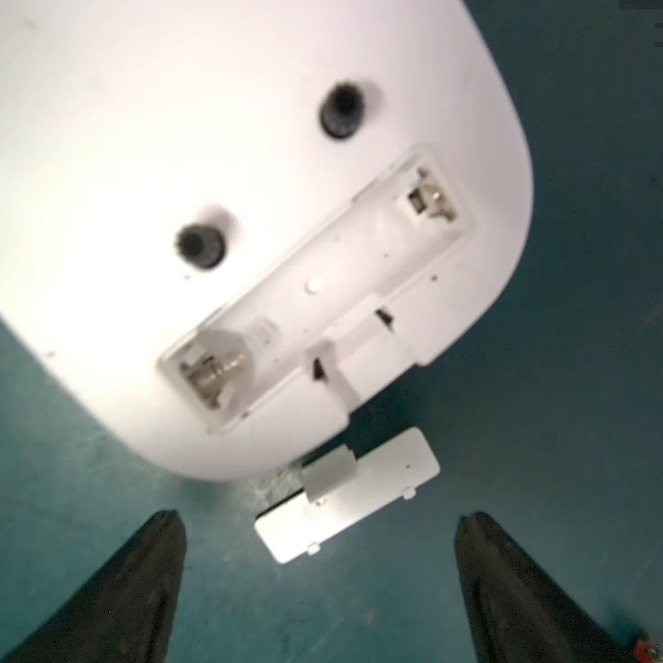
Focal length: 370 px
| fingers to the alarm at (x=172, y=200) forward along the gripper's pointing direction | 0.5 inches. |
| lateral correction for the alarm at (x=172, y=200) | 1.1 inches to the left. |
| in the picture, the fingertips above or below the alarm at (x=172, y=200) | Below. |
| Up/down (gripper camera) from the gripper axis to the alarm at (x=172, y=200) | Up. |
